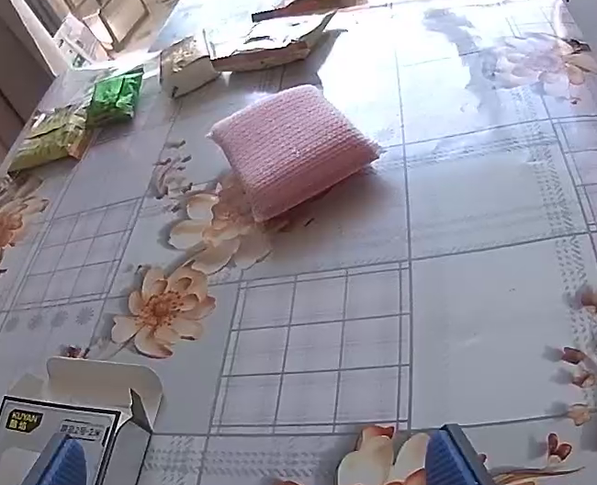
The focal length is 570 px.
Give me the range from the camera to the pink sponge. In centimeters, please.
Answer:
35.7
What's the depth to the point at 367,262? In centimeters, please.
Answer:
31.7
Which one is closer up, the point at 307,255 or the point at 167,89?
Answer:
point at 307,255
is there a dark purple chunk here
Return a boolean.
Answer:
False
